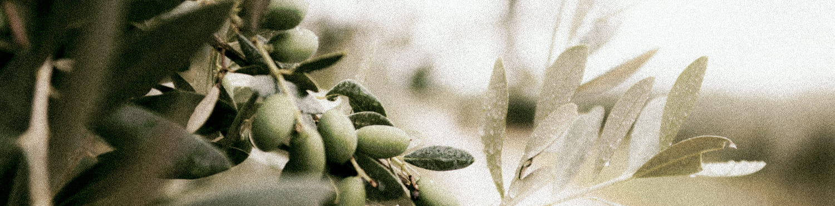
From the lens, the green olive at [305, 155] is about 150 millimeters away.
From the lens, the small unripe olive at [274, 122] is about 147 millimeters away.
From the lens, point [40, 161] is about 100 millimeters away.
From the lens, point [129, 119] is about 122 millimeters away.
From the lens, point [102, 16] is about 94 millimeters away.
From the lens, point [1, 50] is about 128 millimeters away.
